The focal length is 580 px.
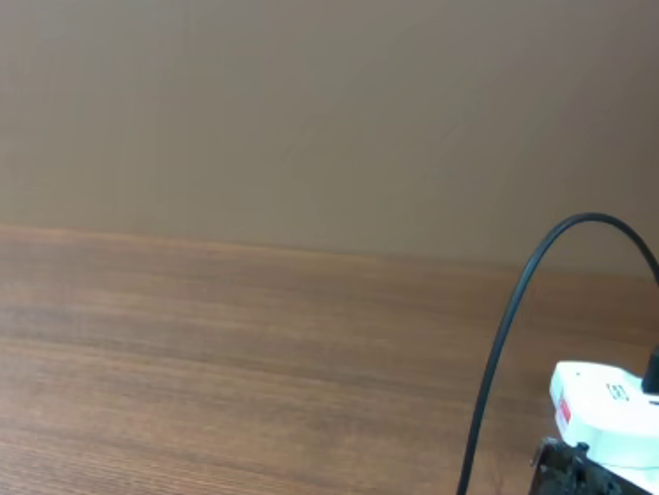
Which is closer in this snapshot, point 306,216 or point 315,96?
point 315,96

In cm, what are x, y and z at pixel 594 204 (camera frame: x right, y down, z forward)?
(25.5, -4.2, 59.5)

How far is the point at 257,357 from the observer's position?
44.4cm

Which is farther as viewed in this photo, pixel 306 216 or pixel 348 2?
pixel 306 216

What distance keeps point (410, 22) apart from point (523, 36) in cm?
10.0

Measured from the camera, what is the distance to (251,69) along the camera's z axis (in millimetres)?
569

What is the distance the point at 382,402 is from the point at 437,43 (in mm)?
332

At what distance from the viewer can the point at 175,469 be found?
33.1cm

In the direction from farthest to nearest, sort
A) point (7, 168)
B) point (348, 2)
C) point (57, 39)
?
point (7, 168) → point (57, 39) → point (348, 2)

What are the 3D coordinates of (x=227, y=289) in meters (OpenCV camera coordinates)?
(-0.099, 0.040, 0.543)

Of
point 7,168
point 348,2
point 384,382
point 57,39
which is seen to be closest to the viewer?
point 384,382

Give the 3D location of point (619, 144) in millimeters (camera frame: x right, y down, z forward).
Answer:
(266, -96, 570)

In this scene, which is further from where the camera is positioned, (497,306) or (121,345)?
(497,306)

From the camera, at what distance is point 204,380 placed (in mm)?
412

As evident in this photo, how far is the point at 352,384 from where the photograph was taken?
16.62 inches

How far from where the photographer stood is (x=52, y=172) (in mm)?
635

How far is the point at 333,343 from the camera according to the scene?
1.543ft

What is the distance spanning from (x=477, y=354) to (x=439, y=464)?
13.2 cm

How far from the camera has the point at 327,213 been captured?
624mm

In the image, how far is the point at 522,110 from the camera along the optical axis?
564 mm

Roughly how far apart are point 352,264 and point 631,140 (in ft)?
0.926

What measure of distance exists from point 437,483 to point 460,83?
1.205ft

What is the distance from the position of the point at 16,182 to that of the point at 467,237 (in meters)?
0.520
